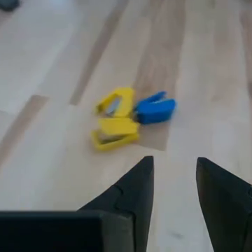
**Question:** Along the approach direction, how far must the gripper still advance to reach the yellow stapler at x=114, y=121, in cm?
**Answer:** 8.7 cm along the approach axis.

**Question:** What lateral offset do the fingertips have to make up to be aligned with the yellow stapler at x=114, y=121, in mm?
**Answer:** It's 44 mm left.

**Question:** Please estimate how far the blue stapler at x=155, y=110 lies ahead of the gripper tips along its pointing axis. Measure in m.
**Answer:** 0.106 m along the approach axis.

